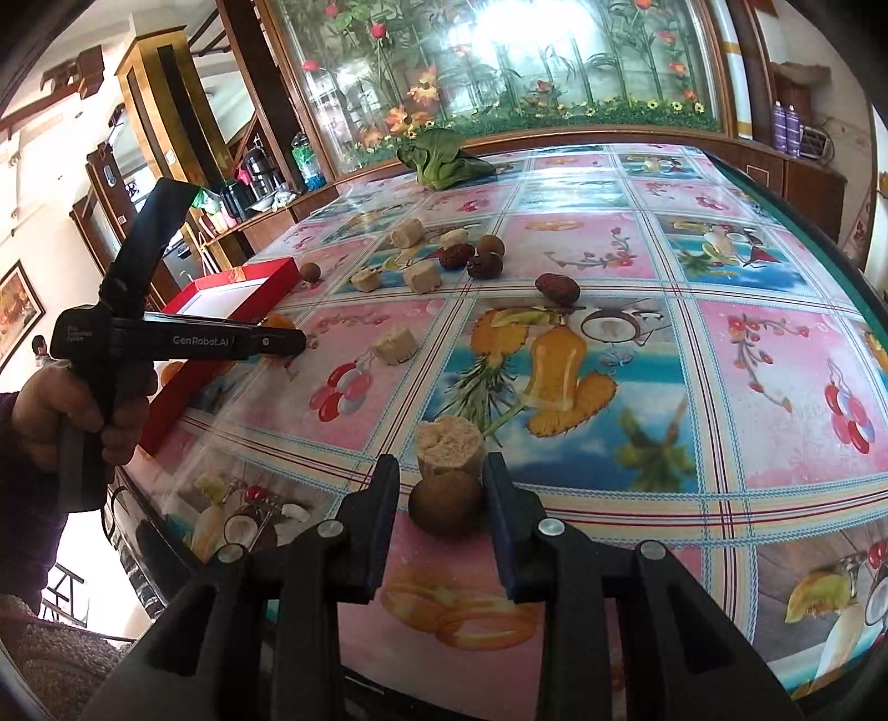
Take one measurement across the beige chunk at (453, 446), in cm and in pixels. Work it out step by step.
Physical size ~ 2.6 cm
Edges: (416, 446), (484, 446)
Size in the image = 484 - 416 = 68 px
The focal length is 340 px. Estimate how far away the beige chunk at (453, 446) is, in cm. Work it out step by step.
Distance = focal length * physical size / size in the image = 340 * 2.6 / 68 = 13.0 cm
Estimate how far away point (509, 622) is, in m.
0.085
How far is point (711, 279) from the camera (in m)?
0.171
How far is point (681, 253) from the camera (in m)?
0.201
